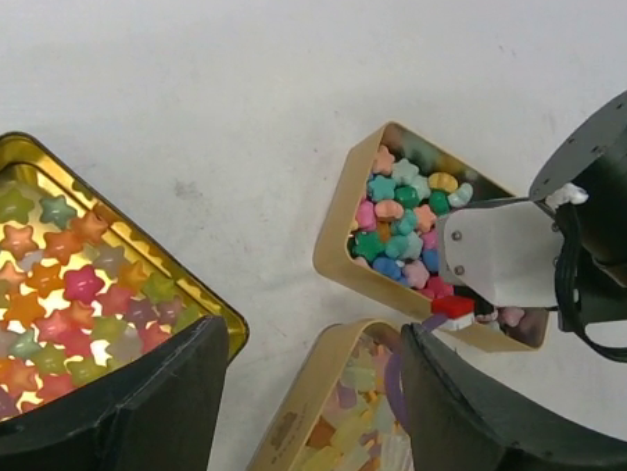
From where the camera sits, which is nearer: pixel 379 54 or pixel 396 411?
pixel 396 411

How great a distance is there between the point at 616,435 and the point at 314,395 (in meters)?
0.344

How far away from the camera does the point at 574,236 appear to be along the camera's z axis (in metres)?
0.217

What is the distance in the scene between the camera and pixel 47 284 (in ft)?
1.044

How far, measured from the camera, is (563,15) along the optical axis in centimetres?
59.6

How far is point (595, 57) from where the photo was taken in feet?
1.990

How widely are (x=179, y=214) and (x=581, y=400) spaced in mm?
398

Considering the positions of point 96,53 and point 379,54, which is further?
point 379,54

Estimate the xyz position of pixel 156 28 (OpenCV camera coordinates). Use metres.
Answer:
(-0.110, -0.144, 0.392)

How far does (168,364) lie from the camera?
0.351ft

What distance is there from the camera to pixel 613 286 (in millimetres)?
281

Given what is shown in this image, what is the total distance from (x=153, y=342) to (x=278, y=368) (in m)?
0.089

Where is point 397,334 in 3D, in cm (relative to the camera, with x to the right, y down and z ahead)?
(5.7, 6.7, 36.4)

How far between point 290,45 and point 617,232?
12.10 inches

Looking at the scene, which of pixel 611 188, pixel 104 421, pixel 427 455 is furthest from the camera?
pixel 611 188

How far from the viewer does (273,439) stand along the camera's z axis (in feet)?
1.137

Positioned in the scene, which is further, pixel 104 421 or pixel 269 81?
pixel 269 81

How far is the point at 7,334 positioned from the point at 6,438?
26.9 cm

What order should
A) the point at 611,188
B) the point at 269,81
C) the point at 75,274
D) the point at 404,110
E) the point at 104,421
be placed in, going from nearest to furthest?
the point at 104,421, the point at 611,188, the point at 75,274, the point at 269,81, the point at 404,110

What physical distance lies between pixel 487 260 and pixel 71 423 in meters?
0.252

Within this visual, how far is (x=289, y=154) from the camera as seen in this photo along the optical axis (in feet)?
1.364

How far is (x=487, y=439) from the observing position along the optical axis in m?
0.070

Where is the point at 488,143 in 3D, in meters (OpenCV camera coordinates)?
(0.163, -0.085, 0.508)
